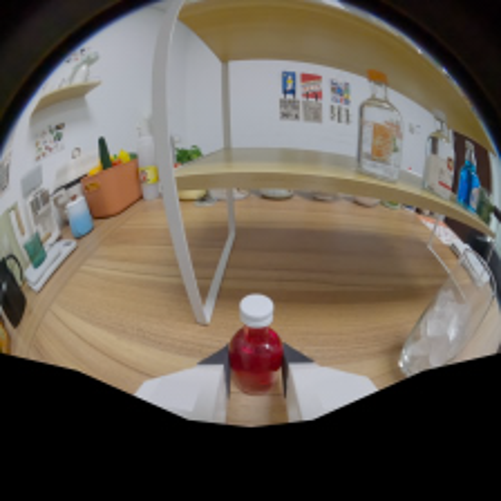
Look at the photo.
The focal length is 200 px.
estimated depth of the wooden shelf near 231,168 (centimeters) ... 11.6
